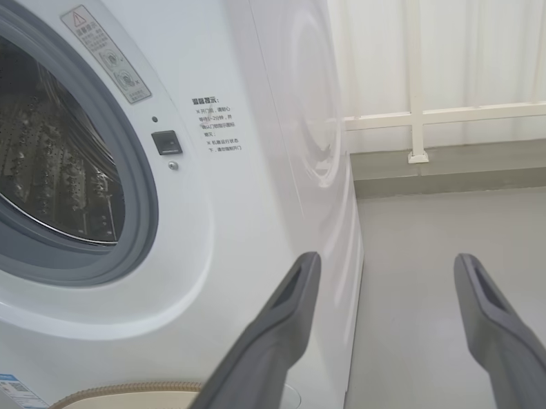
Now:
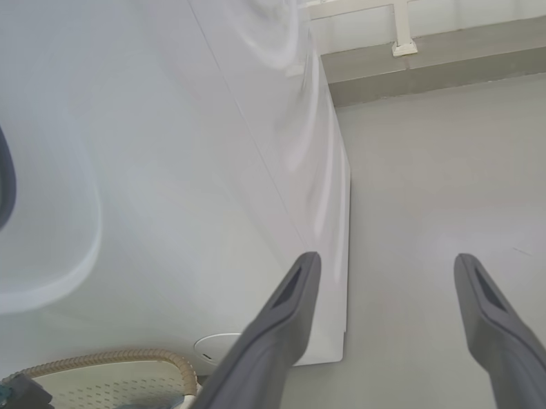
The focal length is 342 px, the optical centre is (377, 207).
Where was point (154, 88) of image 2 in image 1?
[266, 209]
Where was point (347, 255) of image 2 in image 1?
[354, 327]
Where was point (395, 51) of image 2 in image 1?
[410, 159]
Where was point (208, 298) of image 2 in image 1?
hidden
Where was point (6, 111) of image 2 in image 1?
[168, 206]
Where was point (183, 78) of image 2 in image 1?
[282, 205]
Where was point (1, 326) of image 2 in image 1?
[85, 349]
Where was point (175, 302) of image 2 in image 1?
[228, 344]
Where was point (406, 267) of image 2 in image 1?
[402, 343]
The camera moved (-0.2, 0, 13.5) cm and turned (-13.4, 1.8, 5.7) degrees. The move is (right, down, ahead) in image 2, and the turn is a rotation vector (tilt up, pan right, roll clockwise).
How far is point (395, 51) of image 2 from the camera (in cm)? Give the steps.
Match in image 1: (410, 159)
Lens distortion: small
Corrected for the turn = (410, 159) rotated by (13.4, -1.8, -5.7) degrees = (392, 71)
Disparity in y = 71 - 51 = 20 px
Pixels from centre = 71 - 207 = -136 px
Depth = (focal length · move down - pixels from centre · move ahead) / disparity = (342 · 0 - (-136) · 13.5) / 20 = (0 - (-1836)) / 20 = 1836 / 20 = 91.8 cm
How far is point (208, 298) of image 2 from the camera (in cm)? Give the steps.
Match in image 1: hidden, so can't triangulate
Estimated depth ≈ 30.0 cm
